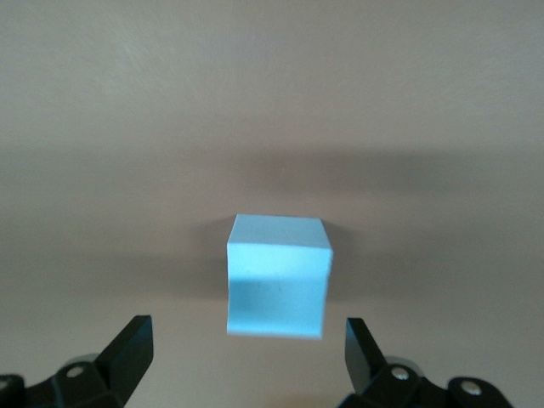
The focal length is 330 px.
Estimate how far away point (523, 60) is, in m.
0.215
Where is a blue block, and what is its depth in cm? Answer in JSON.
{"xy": [278, 274], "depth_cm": 19.5}
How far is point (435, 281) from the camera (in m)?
0.260
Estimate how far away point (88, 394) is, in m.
0.096
